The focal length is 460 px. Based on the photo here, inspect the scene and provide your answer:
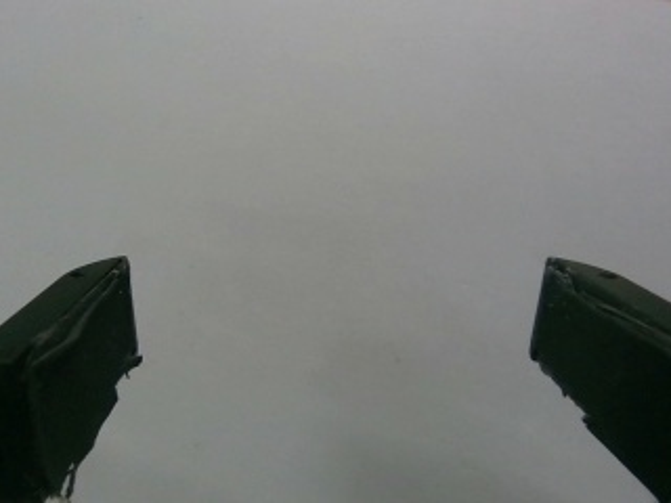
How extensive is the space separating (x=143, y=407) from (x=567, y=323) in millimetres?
135

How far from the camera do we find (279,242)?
20.1cm

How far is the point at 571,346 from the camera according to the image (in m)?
0.087

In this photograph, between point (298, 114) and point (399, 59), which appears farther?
point (399, 59)

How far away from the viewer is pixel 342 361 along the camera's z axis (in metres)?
0.169

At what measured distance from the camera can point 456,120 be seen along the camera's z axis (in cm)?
25.7

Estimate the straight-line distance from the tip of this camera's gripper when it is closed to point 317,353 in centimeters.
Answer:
6.5

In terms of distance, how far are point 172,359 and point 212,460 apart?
1.58 inches

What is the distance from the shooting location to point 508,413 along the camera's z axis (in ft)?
0.527

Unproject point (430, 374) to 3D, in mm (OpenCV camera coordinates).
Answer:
(34, 44, 168)

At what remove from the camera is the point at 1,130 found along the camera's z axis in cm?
24.1

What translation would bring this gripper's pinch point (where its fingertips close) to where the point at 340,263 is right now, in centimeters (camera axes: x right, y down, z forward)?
(0.4, -0.4, 8.3)

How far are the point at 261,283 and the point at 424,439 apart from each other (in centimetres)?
8.5

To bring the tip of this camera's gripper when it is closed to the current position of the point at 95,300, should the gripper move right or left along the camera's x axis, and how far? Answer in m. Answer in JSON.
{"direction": "left", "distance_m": 0.039}

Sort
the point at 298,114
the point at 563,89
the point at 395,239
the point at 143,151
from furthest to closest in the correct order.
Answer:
the point at 563,89 → the point at 298,114 → the point at 143,151 → the point at 395,239

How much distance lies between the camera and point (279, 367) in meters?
0.166

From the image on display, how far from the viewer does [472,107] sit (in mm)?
263

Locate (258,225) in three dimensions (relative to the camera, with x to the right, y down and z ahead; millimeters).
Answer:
(-35, -12, 206)

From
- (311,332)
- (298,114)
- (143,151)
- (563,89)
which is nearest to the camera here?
(311,332)

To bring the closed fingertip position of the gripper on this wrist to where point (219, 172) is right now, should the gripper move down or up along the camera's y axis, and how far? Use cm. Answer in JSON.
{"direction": "up", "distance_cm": 4.8}

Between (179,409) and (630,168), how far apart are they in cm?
23.5

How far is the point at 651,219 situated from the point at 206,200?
0.202m

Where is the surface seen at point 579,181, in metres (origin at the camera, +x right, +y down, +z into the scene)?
(0.116, -0.034, 0.230)

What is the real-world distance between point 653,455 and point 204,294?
5.93 inches

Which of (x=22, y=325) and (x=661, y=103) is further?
(x=661, y=103)

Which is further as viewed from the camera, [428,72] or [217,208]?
[428,72]

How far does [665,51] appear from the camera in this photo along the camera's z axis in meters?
0.307
